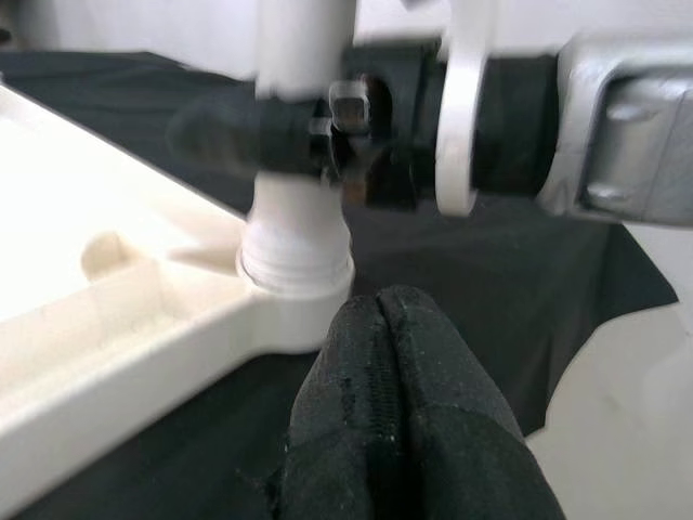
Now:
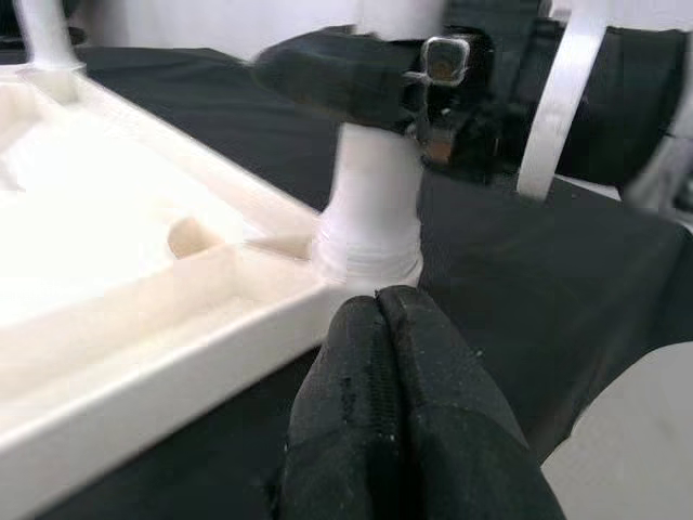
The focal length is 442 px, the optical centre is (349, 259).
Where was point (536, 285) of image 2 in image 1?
[472, 280]
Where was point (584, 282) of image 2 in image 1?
[519, 274]
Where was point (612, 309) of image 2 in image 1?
[547, 299]
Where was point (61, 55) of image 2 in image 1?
out of view
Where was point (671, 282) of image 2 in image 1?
[607, 266]
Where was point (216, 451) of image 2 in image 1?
[124, 487]
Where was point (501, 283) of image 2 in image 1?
[437, 281]
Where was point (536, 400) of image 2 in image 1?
hidden
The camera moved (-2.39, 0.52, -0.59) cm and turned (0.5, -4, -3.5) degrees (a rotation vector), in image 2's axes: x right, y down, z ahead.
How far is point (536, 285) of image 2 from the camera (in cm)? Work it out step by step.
Match in image 1: (472, 280)
Lens distortion: small
Corrected for the turn = (472, 280) rotated by (-0.5, 4, 3.5) degrees = (504, 293)
Disparity in x = 504 - 536 = -32 px
Pixels from centre = 504 - 349 = 155 px
Depth = (focal length * move right - pixels from centre * move ahead) / disparity = (442 * (-2.39) - 155 * (-0.59)) / (-32) = (-1056.38 - (-91.45)) / (-32) = -964.93 / (-32) = 30.2 cm
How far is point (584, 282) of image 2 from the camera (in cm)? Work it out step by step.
Match in image 1: (519, 274)
Lens distortion: small
Corrected for the turn = (519, 274) rotated by (-0.5, 4, 3.5) degrees = (554, 290)
Disparity in x = 554 - 584 = -30 px
Pixels from centre = 554 - 349 = 205 px
Depth = (focal length * move right - pixels from centre * move ahead) / disparity = (442 * (-2.39) - 205 * (-0.59)) / (-30) = (-1056.38 - (-120.95)) / (-30) = -935.43 / (-30) = 31.2 cm
